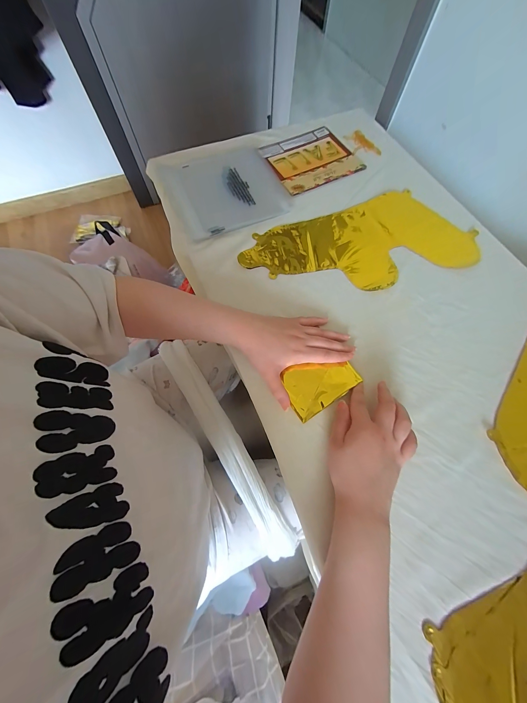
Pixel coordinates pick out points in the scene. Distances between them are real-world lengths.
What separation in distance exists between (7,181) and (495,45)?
2.075 meters

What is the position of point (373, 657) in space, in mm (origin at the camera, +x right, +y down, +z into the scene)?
(95, 264, 215)

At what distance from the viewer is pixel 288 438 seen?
14.02 inches

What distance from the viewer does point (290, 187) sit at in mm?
530

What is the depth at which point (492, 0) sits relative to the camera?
0.565 metres

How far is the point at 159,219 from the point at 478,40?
1575mm

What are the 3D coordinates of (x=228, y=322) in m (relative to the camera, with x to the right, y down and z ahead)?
(-0.050, -0.042, 0.358)

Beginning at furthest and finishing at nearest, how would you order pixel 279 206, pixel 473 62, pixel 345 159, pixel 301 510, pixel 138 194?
pixel 138 194
pixel 473 62
pixel 345 159
pixel 279 206
pixel 301 510

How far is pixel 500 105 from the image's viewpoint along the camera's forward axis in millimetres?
687

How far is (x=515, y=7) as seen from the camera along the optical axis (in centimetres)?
56.9

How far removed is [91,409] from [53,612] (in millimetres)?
138

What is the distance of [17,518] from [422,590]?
15.62 inches

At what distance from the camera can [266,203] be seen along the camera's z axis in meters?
0.498

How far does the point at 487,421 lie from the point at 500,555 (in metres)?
0.158

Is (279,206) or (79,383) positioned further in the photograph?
(279,206)

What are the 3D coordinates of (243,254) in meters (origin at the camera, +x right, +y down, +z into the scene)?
(-0.037, -0.178, 0.457)

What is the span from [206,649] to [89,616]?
1.752 ft

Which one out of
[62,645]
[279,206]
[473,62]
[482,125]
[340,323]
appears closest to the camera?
[62,645]

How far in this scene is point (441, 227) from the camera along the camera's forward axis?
1.634 ft

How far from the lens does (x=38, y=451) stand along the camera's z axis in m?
0.187

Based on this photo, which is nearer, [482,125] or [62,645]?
[62,645]

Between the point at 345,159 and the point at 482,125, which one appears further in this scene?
the point at 482,125

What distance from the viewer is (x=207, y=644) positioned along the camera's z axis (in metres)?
0.499
